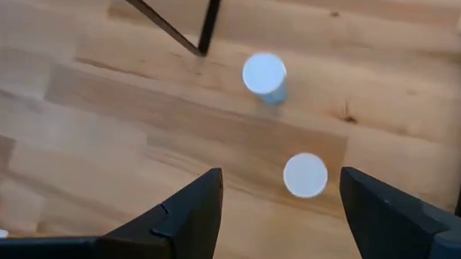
Question: Can you tell me the distance from the gripper's fingers to the blue bottle at (x=264, y=73)?
A: 8.3 cm B: 16.2 cm
Answer: A

Question: how far away is the amber bottle at (x=306, y=173) from the camera in this shot
A: 16.5 cm B: 9.2 cm C: 29.3 cm
Answer: A

Question: Please say if the amber bottle at (x=306, y=173) is on the left or right of the tool.
A: left B: right
Answer: B

